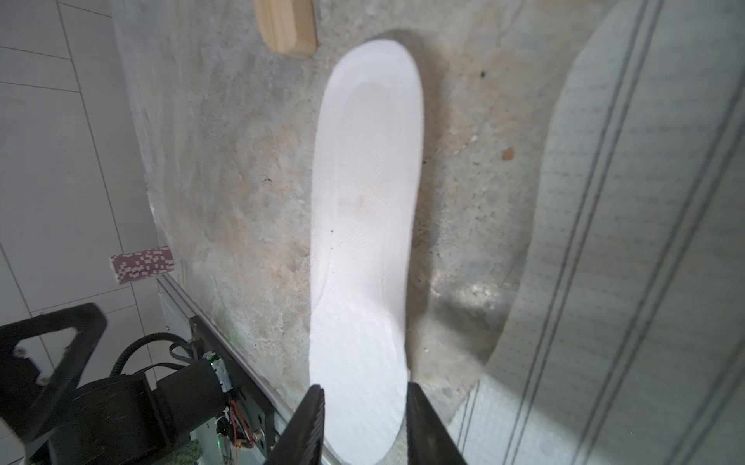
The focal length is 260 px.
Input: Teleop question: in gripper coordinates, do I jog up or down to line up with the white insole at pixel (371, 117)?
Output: up
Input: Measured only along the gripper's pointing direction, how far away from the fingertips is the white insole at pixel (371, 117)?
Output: around 6 cm
